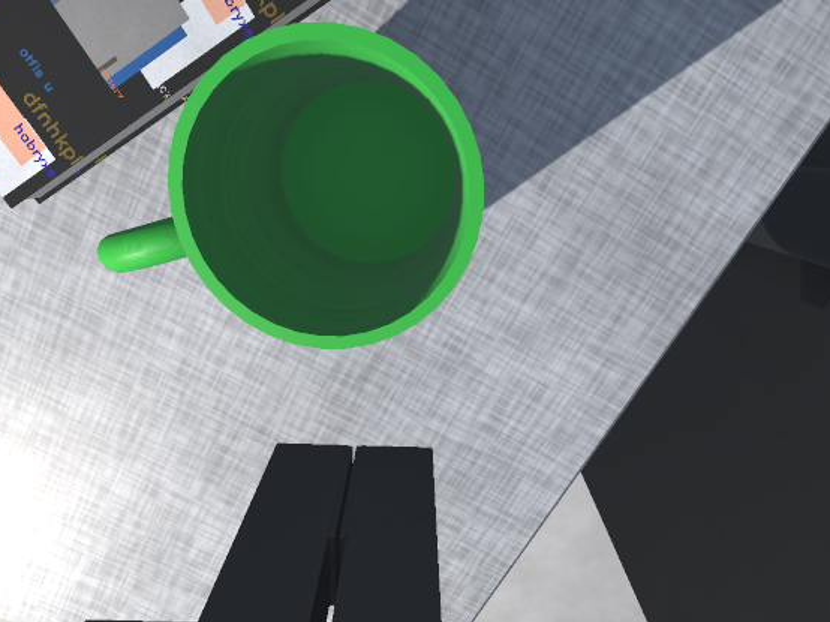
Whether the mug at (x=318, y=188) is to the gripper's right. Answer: no
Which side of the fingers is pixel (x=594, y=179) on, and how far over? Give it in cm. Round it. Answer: Just about 7 centimeters right.
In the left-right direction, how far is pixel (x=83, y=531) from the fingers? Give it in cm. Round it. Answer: Estimate: 13 centimeters left.
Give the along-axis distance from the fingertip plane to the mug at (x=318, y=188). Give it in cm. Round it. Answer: I'd say 12 centimeters.
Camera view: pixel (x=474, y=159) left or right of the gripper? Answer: right
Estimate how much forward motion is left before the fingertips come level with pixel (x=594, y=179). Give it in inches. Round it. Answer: Still 5 inches.
